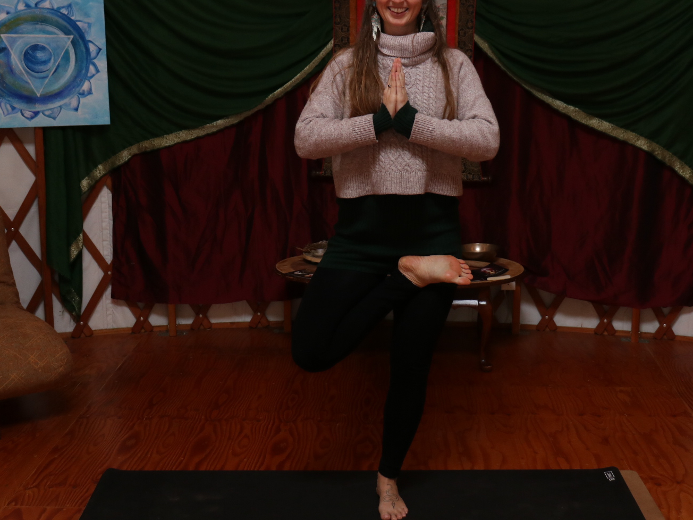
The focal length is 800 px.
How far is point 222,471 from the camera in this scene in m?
2.24

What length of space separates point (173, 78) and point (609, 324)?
85.5 inches

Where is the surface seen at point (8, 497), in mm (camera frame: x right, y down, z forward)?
(-876, 617, 2124)

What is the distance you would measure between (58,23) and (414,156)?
2.10 m

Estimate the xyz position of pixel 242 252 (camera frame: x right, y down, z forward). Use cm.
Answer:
(-45, -3, 352)

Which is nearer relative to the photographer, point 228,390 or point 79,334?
point 228,390

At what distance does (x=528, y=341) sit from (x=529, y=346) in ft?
0.25

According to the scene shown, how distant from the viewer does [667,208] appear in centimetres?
335

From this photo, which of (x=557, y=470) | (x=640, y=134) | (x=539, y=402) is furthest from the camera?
(x=640, y=134)

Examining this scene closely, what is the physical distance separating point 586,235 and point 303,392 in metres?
1.46

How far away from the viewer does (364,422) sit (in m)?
2.57

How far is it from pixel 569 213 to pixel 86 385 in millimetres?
2085

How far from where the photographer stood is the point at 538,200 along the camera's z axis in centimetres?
346

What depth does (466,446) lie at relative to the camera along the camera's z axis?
2.39m

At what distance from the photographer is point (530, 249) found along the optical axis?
3491 millimetres

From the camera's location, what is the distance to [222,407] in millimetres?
2731

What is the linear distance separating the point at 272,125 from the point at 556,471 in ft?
6.37

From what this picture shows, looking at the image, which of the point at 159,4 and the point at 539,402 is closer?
the point at 539,402

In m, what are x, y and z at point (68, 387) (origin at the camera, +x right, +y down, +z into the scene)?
(-1.00, 0.46, 2.93)

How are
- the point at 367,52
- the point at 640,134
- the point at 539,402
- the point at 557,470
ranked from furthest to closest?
the point at 640,134 > the point at 539,402 > the point at 557,470 > the point at 367,52

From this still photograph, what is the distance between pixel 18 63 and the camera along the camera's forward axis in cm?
325

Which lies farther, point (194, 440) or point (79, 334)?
point (79, 334)

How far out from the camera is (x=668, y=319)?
3.47 metres
